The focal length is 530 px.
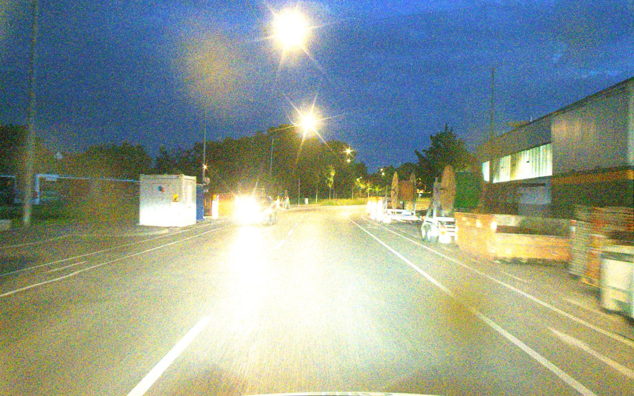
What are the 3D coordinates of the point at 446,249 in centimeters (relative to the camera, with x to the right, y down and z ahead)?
(389, 163, 1669)

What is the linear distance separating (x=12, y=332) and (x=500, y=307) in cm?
650

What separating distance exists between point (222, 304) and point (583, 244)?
7.52 m

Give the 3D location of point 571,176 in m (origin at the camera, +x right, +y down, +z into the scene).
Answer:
(10.91, -0.77, 23.40)

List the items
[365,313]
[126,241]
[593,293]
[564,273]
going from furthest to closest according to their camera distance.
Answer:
1. [126,241]
2. [564,273]
3. [593,293]
4. [365,313]

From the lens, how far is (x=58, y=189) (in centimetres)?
5012

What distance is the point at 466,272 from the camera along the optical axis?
11545 mm

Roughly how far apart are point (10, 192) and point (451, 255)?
1961 inches

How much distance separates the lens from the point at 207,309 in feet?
24.6

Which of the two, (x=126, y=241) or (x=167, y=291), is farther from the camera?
(x=126, y=241)

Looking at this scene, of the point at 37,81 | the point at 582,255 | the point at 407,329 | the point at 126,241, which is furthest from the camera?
the point at 37,81

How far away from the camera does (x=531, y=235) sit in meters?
13.5

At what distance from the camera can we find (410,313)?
7.37m

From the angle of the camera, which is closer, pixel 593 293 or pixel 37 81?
pixel 593 293

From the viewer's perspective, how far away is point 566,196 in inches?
935

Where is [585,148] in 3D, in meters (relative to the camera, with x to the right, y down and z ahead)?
(10.97, -1.85, 22.24)

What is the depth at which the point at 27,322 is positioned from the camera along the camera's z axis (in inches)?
267

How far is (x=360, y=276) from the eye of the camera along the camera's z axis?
10.5 metres

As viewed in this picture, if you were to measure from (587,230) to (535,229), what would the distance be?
514 cm

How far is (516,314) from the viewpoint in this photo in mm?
7479

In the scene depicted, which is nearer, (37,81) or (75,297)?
(75,297)

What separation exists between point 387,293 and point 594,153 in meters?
16.6

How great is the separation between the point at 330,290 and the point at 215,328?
8.98 feet
